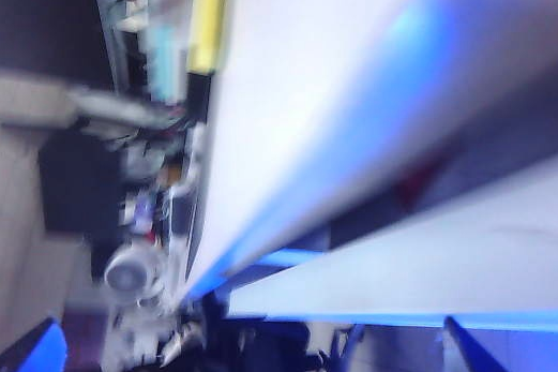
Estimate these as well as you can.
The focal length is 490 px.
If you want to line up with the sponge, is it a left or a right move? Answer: Left.
